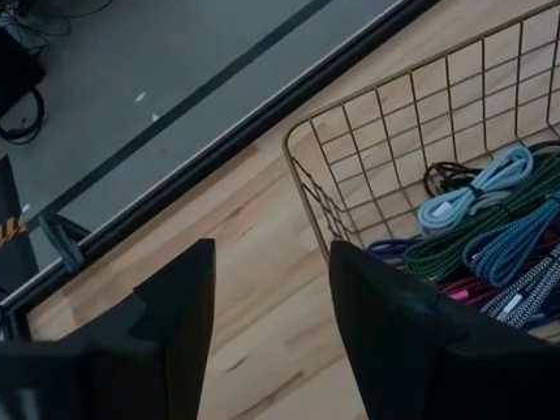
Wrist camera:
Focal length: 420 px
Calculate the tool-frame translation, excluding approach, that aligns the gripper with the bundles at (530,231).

Shift 0.211 meters right and 0.083 meters down.

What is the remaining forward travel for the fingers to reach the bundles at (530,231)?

0.192 meters in the pointing direction.

